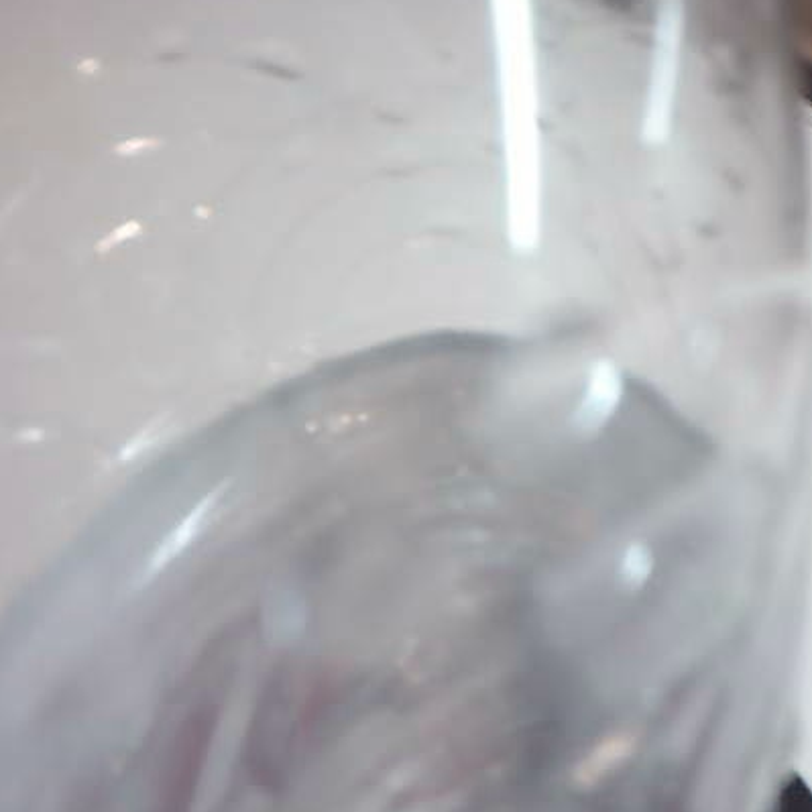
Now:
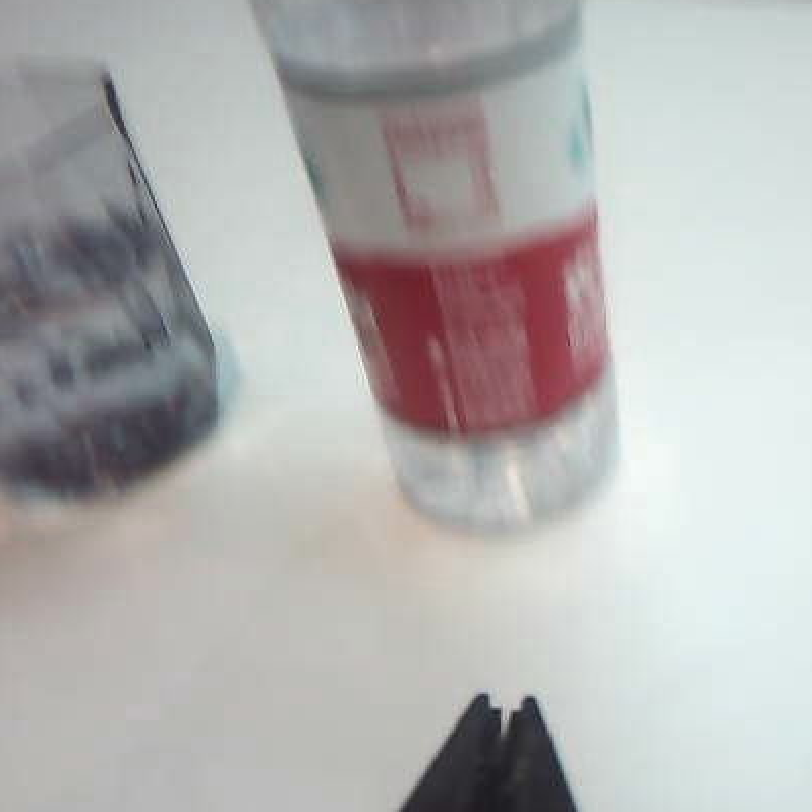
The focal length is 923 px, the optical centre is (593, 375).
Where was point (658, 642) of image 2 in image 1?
out of view
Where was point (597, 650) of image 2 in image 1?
out of view
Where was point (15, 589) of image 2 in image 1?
out of view
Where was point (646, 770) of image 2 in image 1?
out of view
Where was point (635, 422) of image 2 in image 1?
out of view
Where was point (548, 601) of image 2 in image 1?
out of view
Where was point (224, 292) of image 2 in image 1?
out of view
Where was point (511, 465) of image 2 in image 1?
out of view
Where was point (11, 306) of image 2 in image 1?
out of view
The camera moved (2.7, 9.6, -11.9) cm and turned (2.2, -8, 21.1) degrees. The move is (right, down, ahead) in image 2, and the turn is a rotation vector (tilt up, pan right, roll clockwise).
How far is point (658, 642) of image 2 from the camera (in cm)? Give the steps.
Same point in image 1: out of view, so can't triangulate
Estimated depth ~ 21.1 cm
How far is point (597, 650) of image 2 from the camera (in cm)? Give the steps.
Same point in image 1: out of view, so can't triangulate
Estimated depth ~ 21.1 cm
